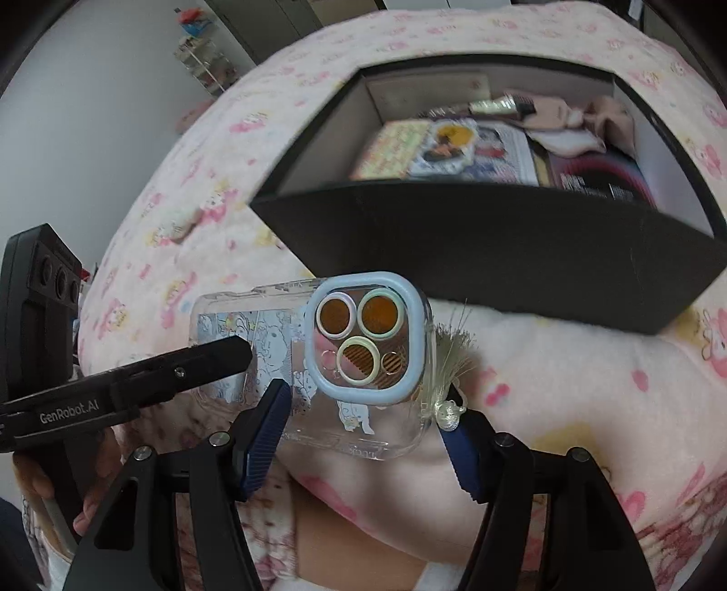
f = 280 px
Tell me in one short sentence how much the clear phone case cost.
The photo doesn't show what the phone case cost, so I can't tell.
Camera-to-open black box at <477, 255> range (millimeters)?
139 millimeters.
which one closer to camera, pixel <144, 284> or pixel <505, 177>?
Pixel <505, 177>, by the look of it.
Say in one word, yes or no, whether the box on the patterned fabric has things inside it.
Yes
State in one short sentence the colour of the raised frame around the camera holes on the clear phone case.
The frame around the camera holes is light blue.
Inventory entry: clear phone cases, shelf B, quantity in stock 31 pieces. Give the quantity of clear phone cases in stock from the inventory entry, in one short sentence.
The inventory entry lists 31 pieces in stock.
